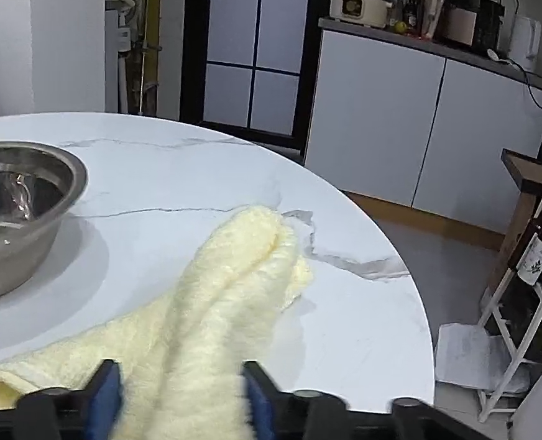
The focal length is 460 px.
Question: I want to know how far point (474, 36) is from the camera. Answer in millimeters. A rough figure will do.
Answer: Approximately 1759 mm.

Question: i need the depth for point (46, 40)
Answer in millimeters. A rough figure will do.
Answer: Approximately 658 mm.

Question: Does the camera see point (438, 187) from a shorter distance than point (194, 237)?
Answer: No.

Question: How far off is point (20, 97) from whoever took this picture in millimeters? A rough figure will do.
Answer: Approximately 665 mm.

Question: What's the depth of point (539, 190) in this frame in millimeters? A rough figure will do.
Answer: Approximately 1109 mm.

